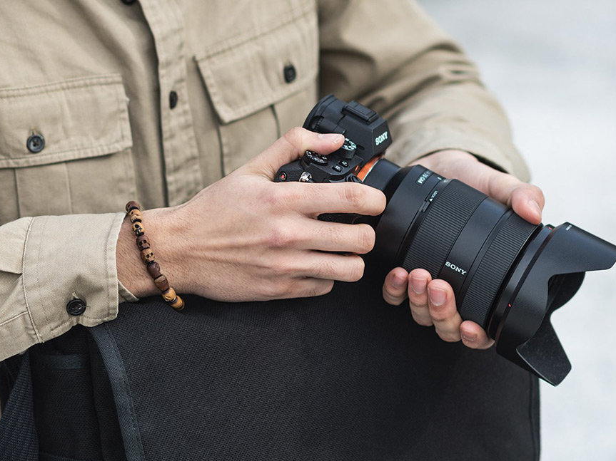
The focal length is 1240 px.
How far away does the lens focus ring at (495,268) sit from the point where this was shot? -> approximately 85.8 centimetres
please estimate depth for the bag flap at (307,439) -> approximately 86.3 centimetres
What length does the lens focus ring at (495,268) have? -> approximately 7.9 centimetres
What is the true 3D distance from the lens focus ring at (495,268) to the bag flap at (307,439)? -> approximately 17.6 centimetres
